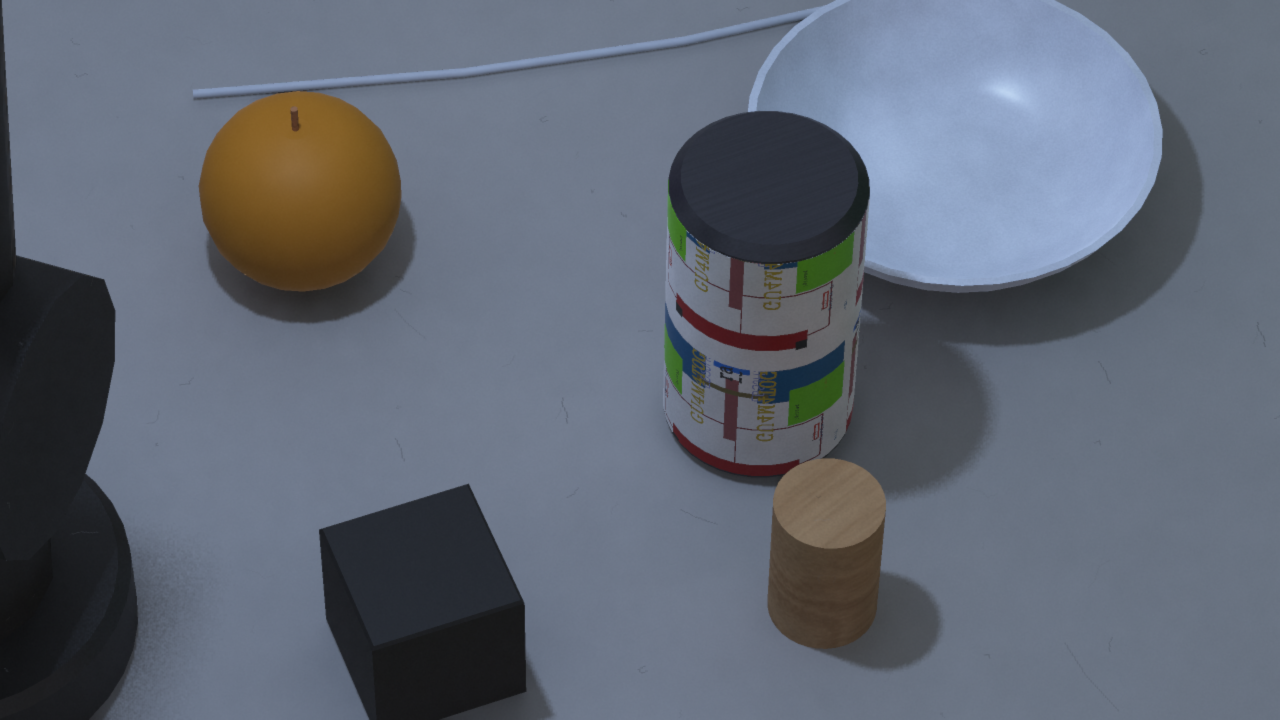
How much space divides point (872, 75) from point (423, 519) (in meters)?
0.285

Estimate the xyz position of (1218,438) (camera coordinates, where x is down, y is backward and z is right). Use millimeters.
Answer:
(27, -1479, 201)

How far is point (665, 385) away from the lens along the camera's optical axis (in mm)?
1465

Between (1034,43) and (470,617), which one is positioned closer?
(470,617)

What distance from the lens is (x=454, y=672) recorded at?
138.4 cm

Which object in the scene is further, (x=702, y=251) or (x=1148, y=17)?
(x=1148, y=17)

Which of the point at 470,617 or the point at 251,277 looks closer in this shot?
the point at 470,617

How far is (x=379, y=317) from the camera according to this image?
1.510m

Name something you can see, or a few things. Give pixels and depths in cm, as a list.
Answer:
- block (424, 608): 136.6 cm
- cylinder (825, 553): 138.0 cm

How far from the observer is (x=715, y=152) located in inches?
55.01

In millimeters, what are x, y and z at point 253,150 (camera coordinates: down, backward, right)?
(-72, -1475, -134)

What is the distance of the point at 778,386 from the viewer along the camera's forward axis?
4.669 ft

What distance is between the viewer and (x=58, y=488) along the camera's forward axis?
1.327 m

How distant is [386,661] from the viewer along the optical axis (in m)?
1.364

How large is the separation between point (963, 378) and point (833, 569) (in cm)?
13.4

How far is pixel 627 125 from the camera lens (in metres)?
1.569

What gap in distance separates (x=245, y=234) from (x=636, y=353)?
0.143 metres

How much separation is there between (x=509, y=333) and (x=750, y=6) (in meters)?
0.183
